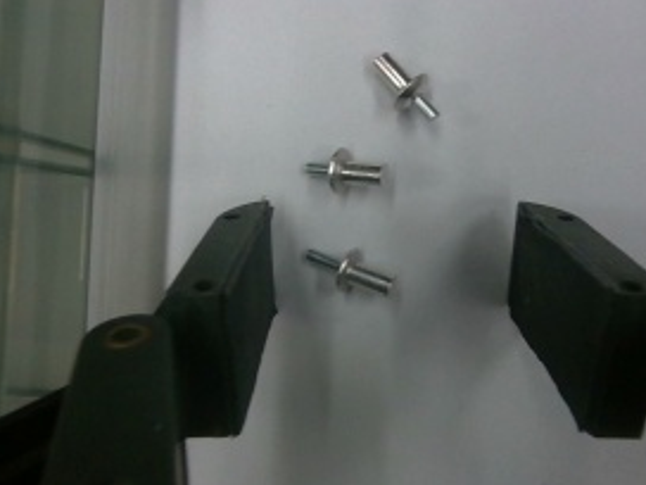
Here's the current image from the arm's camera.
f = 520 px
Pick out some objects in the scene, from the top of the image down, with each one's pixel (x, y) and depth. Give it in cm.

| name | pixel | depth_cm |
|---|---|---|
| silver metal pin | [407, 91] | 10.2 |
| silver metal pin | [340, 172] | 10.3 |
| silver metal pin | [350, 272] | 10.5 |

